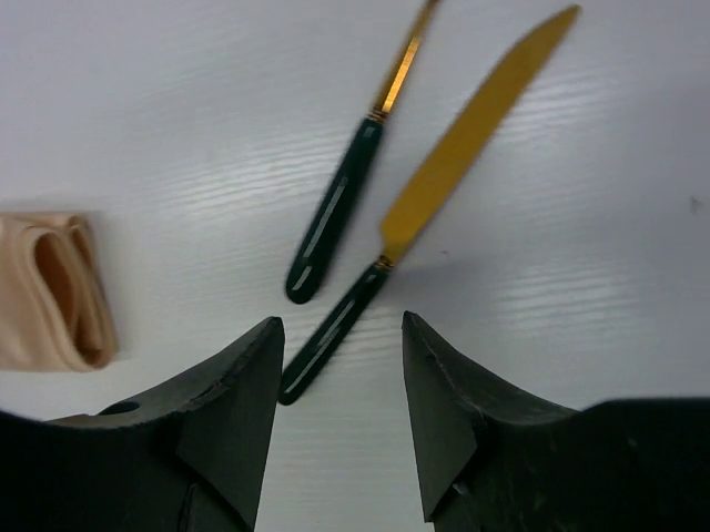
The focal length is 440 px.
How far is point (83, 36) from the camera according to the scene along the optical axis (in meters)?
0.19

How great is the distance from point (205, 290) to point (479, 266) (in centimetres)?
12.7

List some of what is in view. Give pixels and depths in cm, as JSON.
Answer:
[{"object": "gold-bladed knife", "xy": [472, 139], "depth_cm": 16.4}]

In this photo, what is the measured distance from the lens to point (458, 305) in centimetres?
18.3

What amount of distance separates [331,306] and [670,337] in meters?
0.14

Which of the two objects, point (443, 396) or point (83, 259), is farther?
point (83, 259)

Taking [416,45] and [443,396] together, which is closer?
[443,396]

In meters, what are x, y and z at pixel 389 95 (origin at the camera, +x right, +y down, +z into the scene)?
(0.013, -0.066, 0.168)

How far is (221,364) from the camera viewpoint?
3.95 inches

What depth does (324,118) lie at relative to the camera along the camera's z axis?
0.18 meters

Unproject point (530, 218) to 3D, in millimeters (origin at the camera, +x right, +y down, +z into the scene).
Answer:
(67, -19, 169)

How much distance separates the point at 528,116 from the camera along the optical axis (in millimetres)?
160

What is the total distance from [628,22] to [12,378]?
347 millimetres

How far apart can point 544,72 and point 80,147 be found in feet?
0.68

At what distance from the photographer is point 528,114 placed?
160 millimetres

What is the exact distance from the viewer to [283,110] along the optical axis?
0.18 m

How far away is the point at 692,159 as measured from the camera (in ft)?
0.50
